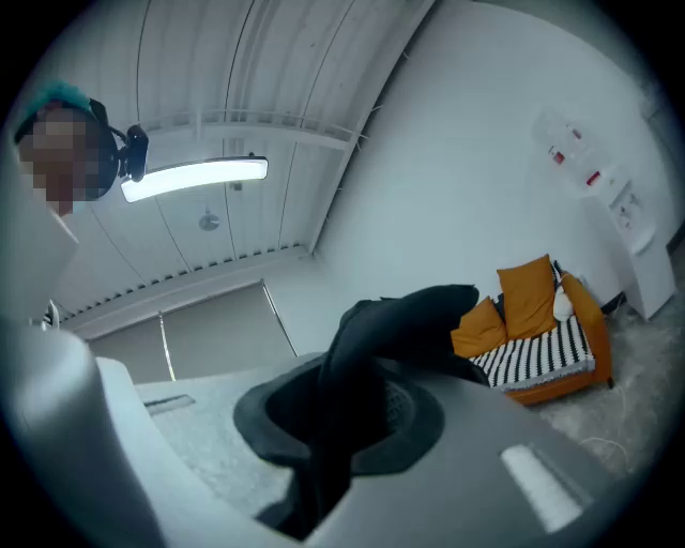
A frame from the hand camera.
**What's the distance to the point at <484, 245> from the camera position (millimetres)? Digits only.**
1038

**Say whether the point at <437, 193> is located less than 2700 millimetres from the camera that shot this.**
Yes.

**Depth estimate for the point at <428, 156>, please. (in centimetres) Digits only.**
116.9

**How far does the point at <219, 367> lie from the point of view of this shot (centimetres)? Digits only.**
173.7

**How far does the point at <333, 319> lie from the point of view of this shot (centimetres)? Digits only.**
251.3

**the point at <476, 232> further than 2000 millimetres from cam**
No.

